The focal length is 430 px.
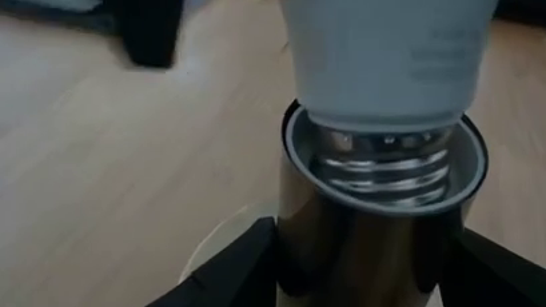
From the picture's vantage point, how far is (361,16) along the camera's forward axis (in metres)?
0.064

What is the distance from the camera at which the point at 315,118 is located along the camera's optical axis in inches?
3.11

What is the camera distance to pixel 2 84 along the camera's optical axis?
0.237 metres

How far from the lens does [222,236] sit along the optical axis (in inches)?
6.34

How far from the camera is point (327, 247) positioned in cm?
8.4

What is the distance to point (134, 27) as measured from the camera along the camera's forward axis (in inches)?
2.61

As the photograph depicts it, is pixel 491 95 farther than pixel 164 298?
Yes

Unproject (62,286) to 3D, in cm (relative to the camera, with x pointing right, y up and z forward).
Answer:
(-6.7, -4.3, 14.4)

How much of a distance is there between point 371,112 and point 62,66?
0.750 feet

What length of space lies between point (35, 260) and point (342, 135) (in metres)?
0.126

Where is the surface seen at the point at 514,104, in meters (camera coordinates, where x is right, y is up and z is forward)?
(0.138, 0.028, 0.235)

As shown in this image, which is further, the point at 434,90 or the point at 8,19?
the point at 8,19

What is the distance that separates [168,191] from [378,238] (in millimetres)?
117

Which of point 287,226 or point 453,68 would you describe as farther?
point 287,226

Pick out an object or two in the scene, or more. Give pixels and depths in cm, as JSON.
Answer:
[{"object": "brass socket", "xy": [362, 271], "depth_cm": 8.5}, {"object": "lightbulb", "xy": [385, 16], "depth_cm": 6.3}]

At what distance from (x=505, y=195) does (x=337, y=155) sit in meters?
0.136

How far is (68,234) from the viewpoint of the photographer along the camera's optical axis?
0.528ft

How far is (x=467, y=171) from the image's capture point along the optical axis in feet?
0.265
